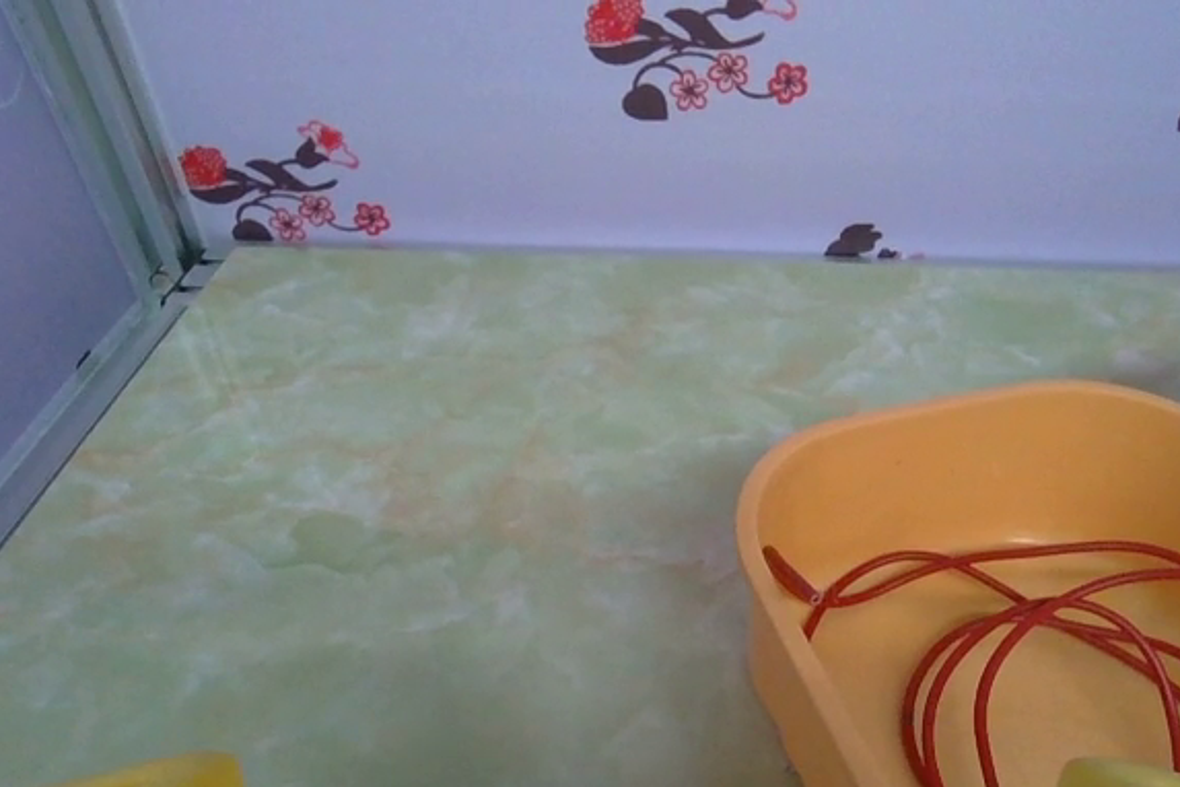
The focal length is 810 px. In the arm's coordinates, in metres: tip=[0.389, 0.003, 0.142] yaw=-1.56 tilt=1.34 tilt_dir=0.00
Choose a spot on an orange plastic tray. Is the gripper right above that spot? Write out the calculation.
Orange plastic tray: pixel (948, 423)
Spot straight below the gripper: below the image
Gap right in the image ≈ 0.092 m
Gap up in the image ≈ 0.149 m
Image right, in the arm's axes = (cos(yaw), sin(yaw)) = (cos(-1.56), sin(-1.56)) = (0.011, -1.000)
Image up, in the arm's axes = (-sin(yaw), cos(yaw)) = (1.000, 0.011)
Move = gap right × image right + gap up × image up = 0.092 × (0.011, -1.000) + 0.149 × (1.000, 0.011) = (0.150, -0.090) m
New position = tip + move = (0.389, 0.003) + (0.150, -0.090) = (0.539, -0.087) m
Distance to move = √(0.150² + (-0.090)²) = 0.175 m
Lined up (within 0.02 m)? 0.175 ≥ 0.02, so no
